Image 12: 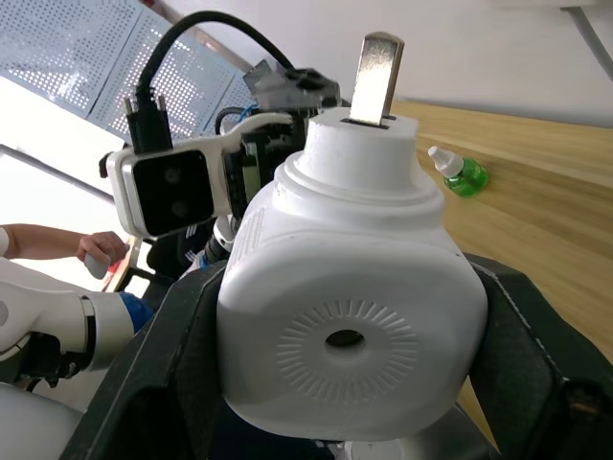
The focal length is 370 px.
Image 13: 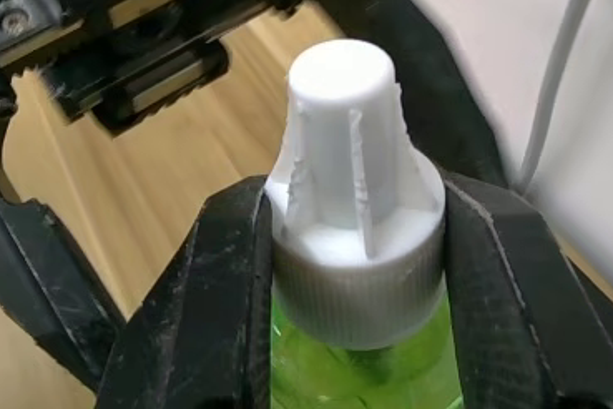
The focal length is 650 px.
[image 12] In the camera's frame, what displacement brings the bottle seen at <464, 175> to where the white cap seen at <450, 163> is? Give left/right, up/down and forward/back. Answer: 0.025 m to the left; 0.011 m up; 0.019 m back
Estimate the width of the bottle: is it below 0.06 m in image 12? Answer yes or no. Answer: Yes
